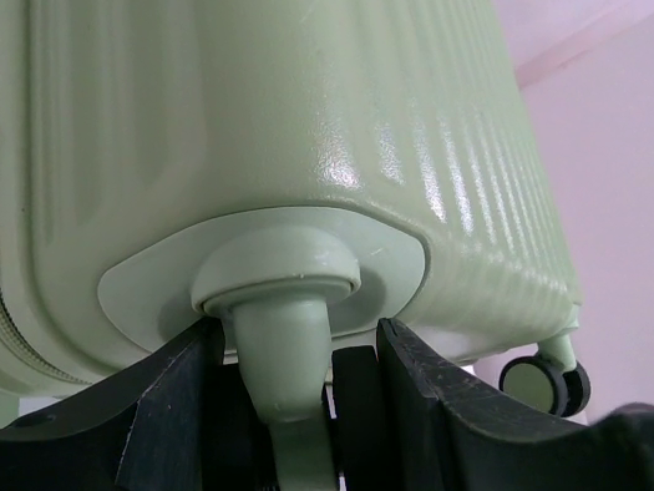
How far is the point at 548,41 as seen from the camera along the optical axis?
78.6 cm

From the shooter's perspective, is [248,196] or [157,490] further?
[248,196]

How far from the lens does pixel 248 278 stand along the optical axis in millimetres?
125

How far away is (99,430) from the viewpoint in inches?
2.62

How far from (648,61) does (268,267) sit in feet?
2.86

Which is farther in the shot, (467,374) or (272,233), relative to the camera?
(272,233)

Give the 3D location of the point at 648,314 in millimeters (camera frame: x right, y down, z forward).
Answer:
(467, 101, 709)

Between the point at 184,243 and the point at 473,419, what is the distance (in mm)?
89

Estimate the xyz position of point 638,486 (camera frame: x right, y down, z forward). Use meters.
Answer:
(0.023, 0.018, 0.036)

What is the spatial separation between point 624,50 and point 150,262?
0.90 m

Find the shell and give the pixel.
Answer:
(292,117)

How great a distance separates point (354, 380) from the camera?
127 mm

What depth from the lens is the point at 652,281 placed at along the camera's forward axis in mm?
714

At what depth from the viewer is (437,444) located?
0.08m

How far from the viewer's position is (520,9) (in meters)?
0.71

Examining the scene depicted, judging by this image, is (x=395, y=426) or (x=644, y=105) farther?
(x=644, y=105)

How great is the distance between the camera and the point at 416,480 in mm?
99

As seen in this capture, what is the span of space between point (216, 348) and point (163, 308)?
25 millimetres
